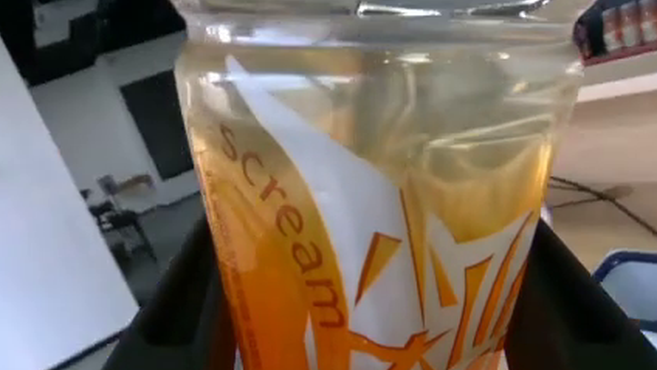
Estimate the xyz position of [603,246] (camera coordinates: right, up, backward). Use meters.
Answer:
(0.329, -0.075, -0.598)

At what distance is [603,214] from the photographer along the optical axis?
0.675 m

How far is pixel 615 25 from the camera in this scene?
2.007 m

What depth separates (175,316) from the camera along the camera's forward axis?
8.5 centimetres

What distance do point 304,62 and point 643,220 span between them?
68.0 centimetres

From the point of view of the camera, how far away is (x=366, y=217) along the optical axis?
0.073m

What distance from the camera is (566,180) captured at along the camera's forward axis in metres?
0.832

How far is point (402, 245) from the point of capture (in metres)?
0.075

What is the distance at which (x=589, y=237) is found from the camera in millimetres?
631

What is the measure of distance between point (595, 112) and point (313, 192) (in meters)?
0.800

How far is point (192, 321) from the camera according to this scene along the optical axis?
8.5 cm

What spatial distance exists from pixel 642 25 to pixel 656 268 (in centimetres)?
193.1

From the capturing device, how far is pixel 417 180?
0.239 feet

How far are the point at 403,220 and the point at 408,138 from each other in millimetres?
12

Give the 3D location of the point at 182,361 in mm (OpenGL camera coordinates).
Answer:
(-22, -27, -75)

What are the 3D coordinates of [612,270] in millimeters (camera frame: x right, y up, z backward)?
(248, -75, -435)
